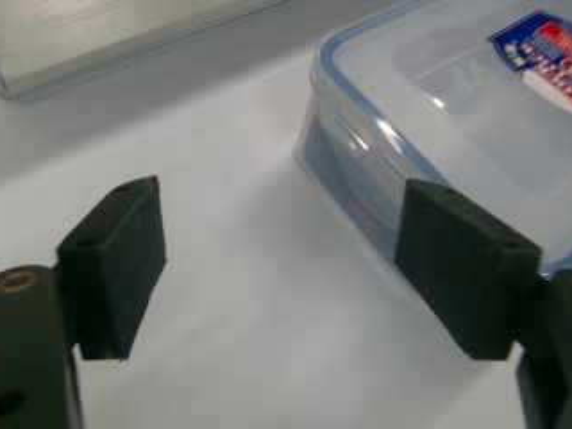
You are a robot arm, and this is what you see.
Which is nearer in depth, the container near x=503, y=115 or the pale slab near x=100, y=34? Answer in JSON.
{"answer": "container"}
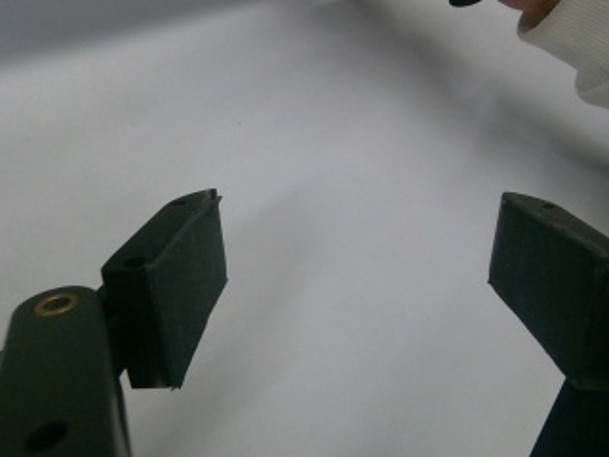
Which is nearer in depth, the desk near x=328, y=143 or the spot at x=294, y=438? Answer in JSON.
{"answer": "spot at x=294, y=438"}
